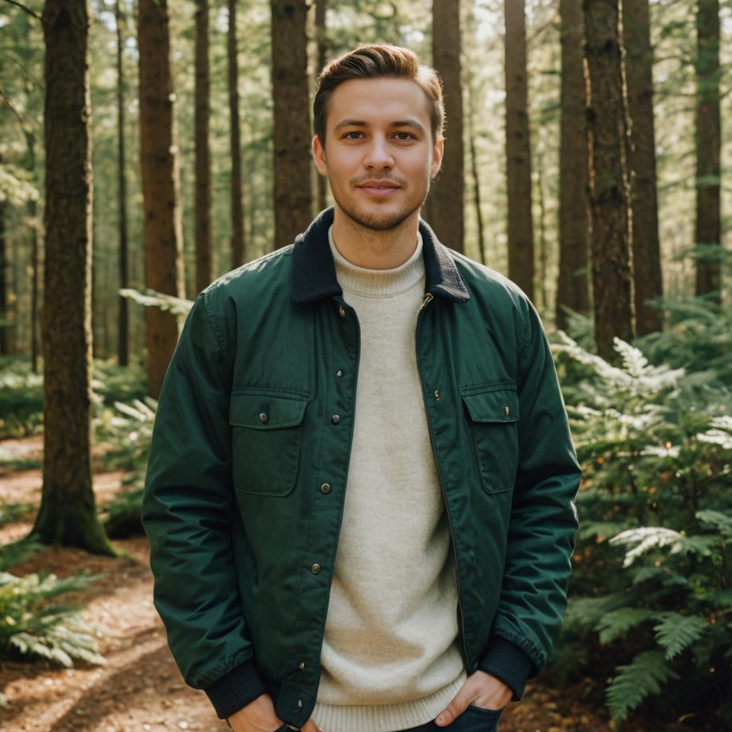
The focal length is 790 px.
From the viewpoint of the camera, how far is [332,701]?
216 cm

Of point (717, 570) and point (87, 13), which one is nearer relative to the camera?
point (717, 570)

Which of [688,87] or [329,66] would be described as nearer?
[329,66]

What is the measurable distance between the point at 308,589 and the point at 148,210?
1063 cm

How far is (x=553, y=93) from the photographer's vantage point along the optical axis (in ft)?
76.1

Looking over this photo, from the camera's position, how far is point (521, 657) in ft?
7.69

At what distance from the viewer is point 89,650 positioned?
19.7ft

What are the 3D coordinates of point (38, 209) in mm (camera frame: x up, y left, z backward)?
(5269, 11012, -26700)

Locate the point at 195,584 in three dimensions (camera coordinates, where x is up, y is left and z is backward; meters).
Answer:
(-0.59, 0.46, -2.15)

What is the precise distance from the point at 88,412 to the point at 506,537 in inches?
254

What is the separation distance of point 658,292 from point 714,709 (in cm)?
849

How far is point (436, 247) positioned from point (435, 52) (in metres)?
10.6

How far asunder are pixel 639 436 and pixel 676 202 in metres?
34.0

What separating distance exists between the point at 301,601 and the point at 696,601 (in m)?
3.07

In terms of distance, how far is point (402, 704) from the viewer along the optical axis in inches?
86.8

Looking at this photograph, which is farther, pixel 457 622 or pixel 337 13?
pixel 337 13

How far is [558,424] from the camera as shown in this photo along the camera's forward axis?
250 cm

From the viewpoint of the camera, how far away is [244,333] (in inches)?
89.4

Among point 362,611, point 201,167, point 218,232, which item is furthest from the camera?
point 218,232

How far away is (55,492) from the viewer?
800cm

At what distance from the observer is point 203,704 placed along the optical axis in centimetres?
552

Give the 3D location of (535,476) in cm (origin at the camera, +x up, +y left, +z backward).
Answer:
(-35, -54, -251)

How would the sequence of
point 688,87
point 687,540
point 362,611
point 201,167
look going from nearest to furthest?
point 362,611
point 687,540
point 201,167
point 688,87
